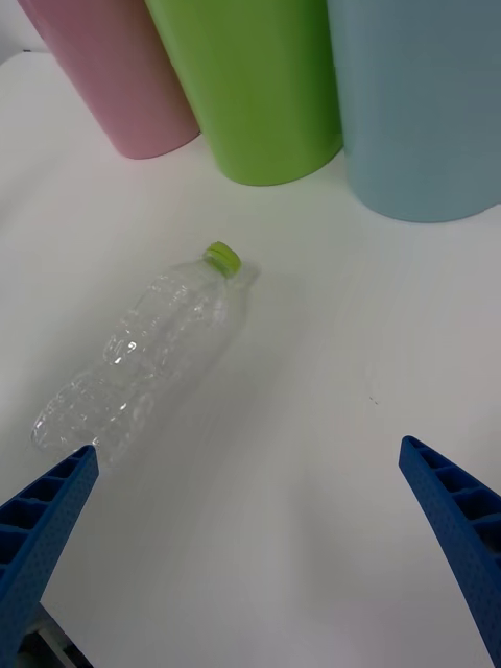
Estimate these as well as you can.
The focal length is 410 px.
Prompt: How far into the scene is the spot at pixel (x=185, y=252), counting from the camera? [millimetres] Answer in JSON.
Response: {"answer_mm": 407}

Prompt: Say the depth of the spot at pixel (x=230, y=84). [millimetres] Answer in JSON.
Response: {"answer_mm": 333}

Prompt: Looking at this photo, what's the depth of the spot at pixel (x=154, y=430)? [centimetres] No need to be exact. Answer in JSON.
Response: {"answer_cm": 32}

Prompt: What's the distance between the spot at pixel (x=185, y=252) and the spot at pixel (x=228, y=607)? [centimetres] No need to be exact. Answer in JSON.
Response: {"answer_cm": 30}

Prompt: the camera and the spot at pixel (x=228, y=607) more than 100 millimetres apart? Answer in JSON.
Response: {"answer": true}

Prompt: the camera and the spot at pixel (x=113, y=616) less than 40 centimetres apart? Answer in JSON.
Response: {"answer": true}

